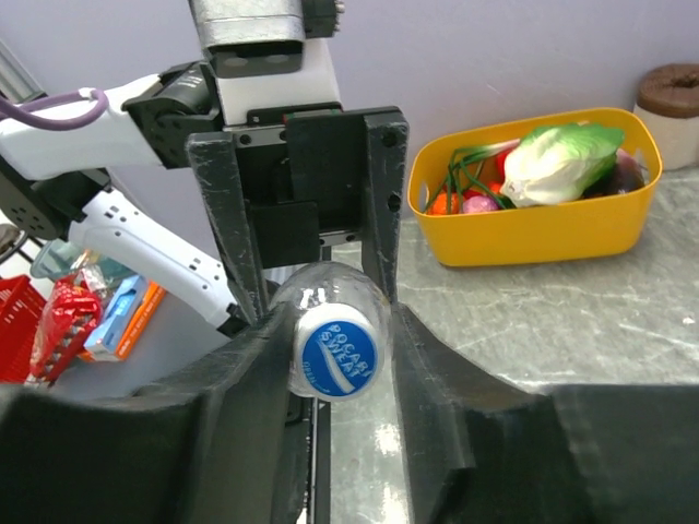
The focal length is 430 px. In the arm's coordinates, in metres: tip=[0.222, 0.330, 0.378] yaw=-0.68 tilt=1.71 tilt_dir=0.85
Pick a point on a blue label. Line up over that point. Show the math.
Blue label: pixel (341, 357)
Where the gripper would land: (342, 312)
Offset right in the image ≈ -0.003 m
Offset up in the image ≈ -0.014 m
Image right, in the arm's axes = (cos(yaw), sin(yaw)) = (cos(-0.68), sin(-0.68)) = (0.778, -0.629)
Image up, in the arm's axes = (-sin(yaw), cos(yaw)) = (0.629, 0.778)
Move = offset right × image right + offset up × image up = -0.003 × (0.778, -0.629) + (-0.014) × (0.629, 0.778) = (-0.011, -0.009) m
Target = tip + move = (0.222, 0.330) + (-0.011, -0.009) = (0.211, 0.321) m
Distance to move = √((-0.011)² + (-0.009)²) = 0.014 m
Lined up before the move (within 0.02 m)? 0.014 < 0.02, so yes
